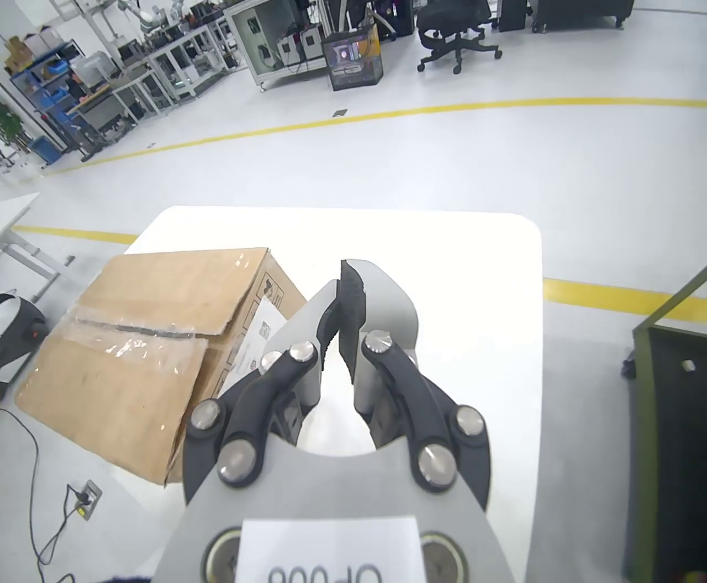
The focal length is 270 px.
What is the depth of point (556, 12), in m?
2.240
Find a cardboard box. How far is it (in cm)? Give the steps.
Location: (151, 340)
Edge pixels: (85, 448), (225, 250)
Span in the image = sqrt((225 - 85)^2 + (448 - 250)^2) = 242 px
True span: about 24.5 cm
Depth = focal length * true span / span in the image = 270 * 24.5 / 242 = 27.3 cm
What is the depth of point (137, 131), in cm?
387.9
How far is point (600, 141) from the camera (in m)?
1.343
